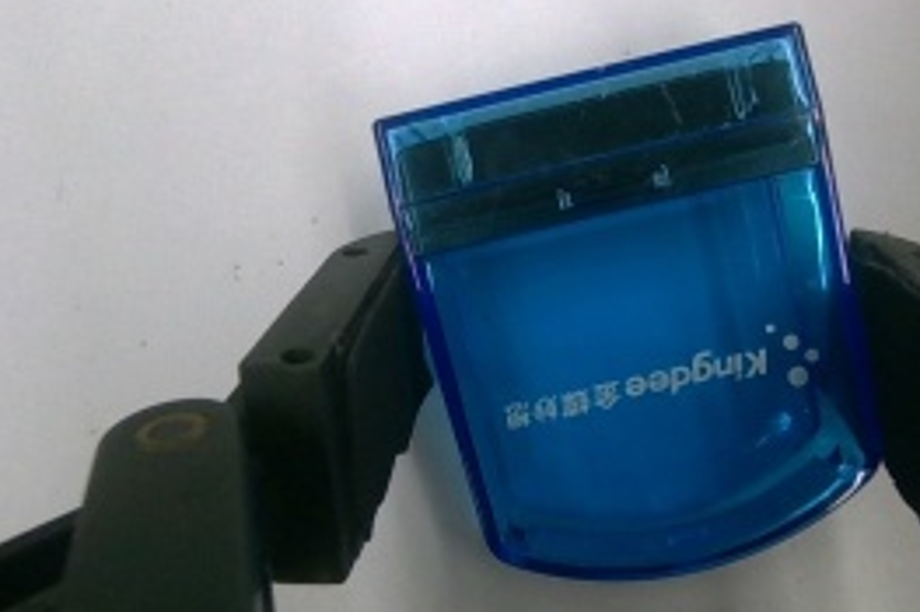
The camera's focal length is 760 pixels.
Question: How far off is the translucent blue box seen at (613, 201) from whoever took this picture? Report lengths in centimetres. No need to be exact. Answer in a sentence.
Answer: From the viewpoint of this photo, the translucent blue box seen at (613, 201) is 8 centimetres away.

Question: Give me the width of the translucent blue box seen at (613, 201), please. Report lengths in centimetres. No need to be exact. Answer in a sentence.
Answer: The true width of the translucent blue box seen at (613, 201) is 4 centimetres.

